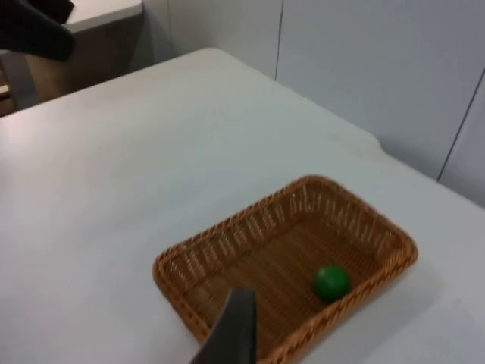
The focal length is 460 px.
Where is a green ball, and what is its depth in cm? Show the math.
Pixel: (332, 280)
Edges: (318, 296), (344, 270)
Span in pixels = sqrt((344 - 318)**2 + (296 - 270)**2) = 37 px
Actual span ~ 4.4 cm
Depth = focal length * actual span / span in pixels = 460 * 4.4 / 37 = 54.7 cm
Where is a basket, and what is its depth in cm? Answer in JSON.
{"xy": [312, 225], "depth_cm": 66.8}
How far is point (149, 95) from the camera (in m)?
0.929
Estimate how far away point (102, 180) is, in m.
0.735
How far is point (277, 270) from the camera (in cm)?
60.6
